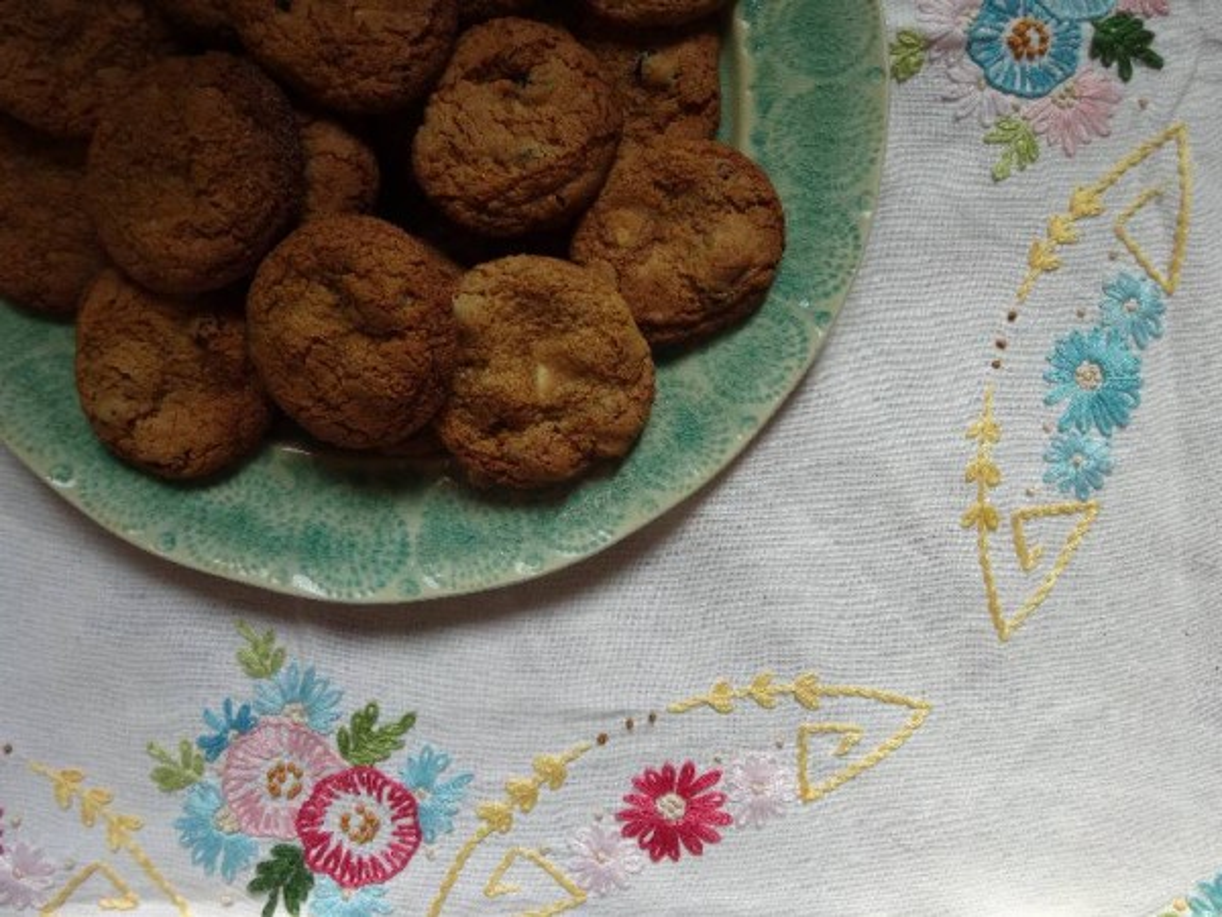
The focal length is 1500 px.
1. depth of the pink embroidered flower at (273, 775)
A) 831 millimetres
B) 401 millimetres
B) 401 millimetres
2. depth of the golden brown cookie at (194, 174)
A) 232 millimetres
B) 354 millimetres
B) 354 millimetres
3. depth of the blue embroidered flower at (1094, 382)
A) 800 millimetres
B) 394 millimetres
B) 394 millimetres
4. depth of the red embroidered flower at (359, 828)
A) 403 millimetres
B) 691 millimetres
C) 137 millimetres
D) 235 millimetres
A) 403 millimetres
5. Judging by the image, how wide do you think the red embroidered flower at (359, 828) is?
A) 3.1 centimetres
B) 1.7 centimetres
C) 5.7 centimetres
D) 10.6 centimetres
A) 3.1 centimetres
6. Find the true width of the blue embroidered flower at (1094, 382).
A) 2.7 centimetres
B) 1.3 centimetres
A) 2.7 centimetres
